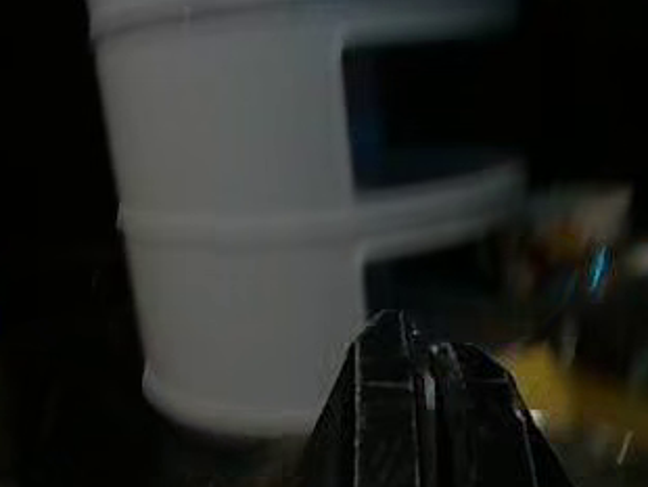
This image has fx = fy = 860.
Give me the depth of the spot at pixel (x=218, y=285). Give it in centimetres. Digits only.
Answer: 42.4
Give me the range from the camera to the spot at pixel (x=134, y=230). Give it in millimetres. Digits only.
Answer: 457
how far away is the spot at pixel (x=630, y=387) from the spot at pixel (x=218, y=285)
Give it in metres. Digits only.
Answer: 0.202
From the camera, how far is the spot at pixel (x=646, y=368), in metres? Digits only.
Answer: 0.312
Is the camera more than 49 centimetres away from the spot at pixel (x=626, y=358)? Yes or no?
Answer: No
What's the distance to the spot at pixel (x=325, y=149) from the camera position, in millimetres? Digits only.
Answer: 397
